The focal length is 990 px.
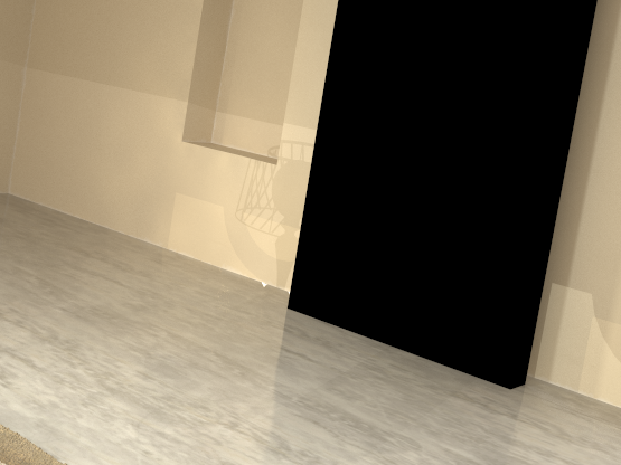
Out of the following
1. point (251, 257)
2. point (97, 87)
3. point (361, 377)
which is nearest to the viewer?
point (361, 377)

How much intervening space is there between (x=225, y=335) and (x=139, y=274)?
96 centimetres

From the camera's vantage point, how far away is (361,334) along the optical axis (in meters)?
4.42

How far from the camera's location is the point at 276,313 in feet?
14.9

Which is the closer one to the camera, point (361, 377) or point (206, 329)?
point (361, 377)

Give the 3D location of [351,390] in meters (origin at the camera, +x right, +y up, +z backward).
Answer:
(0.15, -0.57, -3.65)

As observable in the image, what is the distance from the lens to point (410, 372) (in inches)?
157

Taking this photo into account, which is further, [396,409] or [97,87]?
[97,87]

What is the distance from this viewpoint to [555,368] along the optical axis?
415cm

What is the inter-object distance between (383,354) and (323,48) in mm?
1578

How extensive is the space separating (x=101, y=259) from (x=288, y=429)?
85.2 inches

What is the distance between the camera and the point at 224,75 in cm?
556

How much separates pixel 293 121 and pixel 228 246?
2.56ft

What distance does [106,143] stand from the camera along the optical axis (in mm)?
5842

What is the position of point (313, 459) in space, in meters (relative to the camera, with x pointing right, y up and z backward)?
(0.01, -0.66, -2.97)

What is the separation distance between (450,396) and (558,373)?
0.62 meters

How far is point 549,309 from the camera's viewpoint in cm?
415

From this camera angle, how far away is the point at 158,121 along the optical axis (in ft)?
18.3

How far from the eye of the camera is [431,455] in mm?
3153

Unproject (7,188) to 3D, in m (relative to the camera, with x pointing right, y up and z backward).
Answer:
(-1.96, 0.29, -6.43)

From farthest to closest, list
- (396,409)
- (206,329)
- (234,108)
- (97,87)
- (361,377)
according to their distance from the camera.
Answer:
(97,87)
(234,108)
(206,329)
(361,377)
(396,409)

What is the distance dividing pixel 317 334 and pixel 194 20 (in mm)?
2036
